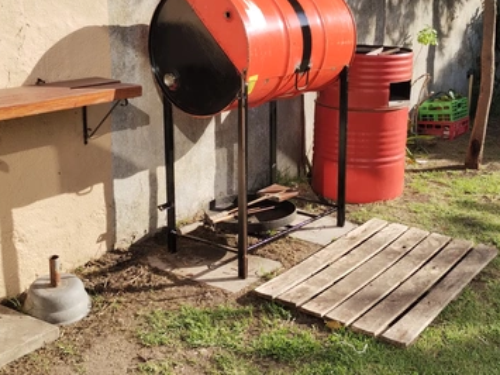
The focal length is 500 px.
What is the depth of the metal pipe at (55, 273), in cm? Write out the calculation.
Edge pixels: (54, 254), (55, 287)
Physical size: about 12.8 cm
Size in the image = sqrt((55 - 54)^2 + (287 - 254)^2) = 33 px
Depth = focal length * physical size / size in the image = 500 * 12.8 / 33 = 193.9 cm
